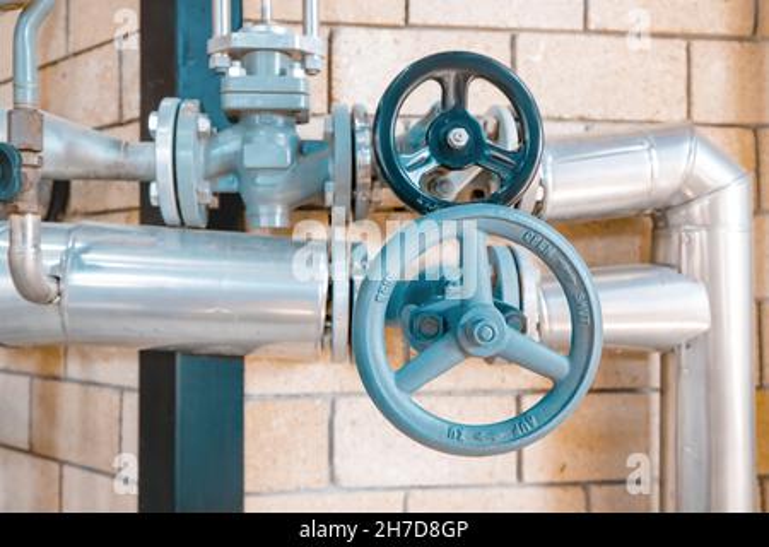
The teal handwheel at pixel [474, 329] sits 126 cm from the camera.
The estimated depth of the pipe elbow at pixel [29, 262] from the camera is 132 cm.
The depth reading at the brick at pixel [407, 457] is 163 cm.
